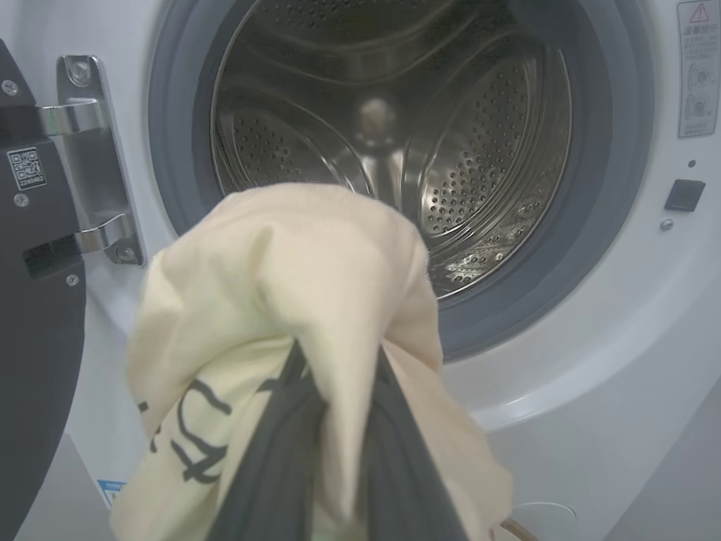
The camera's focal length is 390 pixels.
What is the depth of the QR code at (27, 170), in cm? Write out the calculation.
Physical size: about 2.0 cm
Opposite edges: (21, 150), (33, 187)
Size in the image = sqrt((33 - 21)^2 + (187 - 150)^2) = 39 px
Depth = focal length * physical size / size in the image = 390 * 2.0 / 39 = 20.0 cm
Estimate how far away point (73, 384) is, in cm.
25.6
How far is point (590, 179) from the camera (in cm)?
26.9
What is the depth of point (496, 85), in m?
0.558
